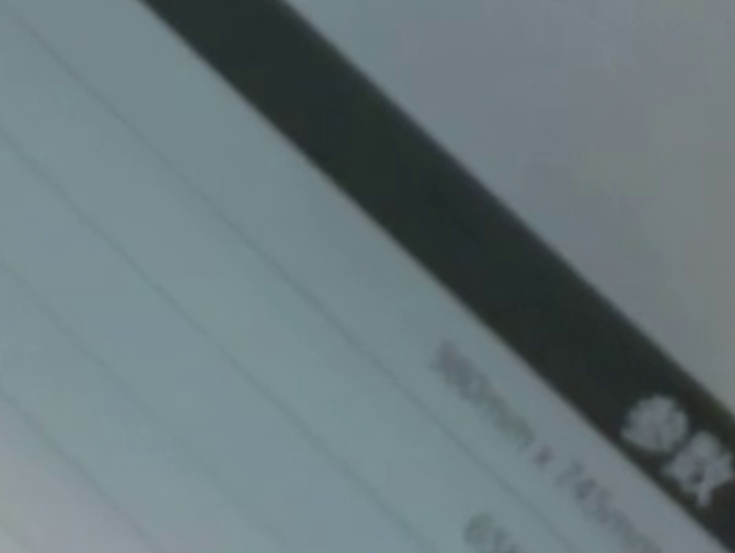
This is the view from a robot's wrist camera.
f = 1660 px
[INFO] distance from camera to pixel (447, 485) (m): 0.133
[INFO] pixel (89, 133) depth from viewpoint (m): 0.136
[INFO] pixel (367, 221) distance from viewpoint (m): 0.134
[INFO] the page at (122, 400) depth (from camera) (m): 0.133
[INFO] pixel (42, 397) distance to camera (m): 0.134
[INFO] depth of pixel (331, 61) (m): 0.134
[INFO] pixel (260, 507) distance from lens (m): 0.134
